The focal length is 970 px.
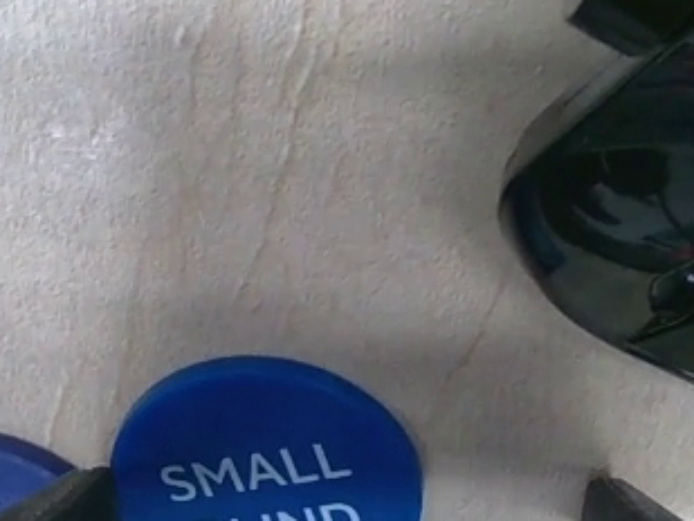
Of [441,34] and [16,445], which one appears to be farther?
[16,445]

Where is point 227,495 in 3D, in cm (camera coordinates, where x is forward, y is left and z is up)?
(15.0, 1.8, -3.7)

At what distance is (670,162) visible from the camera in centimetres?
8.3

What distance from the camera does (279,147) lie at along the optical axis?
0.124m

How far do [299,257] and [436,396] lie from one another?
1.17 inches

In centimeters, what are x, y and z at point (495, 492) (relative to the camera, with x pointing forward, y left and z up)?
(14.8, -2.3, -3.7)

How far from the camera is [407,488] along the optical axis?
147mm

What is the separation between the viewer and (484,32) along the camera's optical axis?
11.5 centimetres

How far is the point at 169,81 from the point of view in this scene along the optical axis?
122 mm

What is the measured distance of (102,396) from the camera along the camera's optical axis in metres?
0.147

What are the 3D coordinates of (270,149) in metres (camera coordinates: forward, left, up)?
(0.125, 0.009, 0.014)

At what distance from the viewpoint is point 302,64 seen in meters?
0.119

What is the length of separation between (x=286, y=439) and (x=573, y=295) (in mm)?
53

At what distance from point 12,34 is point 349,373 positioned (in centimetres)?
6.3

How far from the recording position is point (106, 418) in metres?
0.149

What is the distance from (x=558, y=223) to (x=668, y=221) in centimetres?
1.3

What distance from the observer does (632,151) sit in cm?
8.5

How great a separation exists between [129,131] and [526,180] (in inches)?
2.14

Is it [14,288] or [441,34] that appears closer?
[441,34]

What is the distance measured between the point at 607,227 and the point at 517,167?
0.011 m

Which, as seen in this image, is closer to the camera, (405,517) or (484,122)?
(484,122)
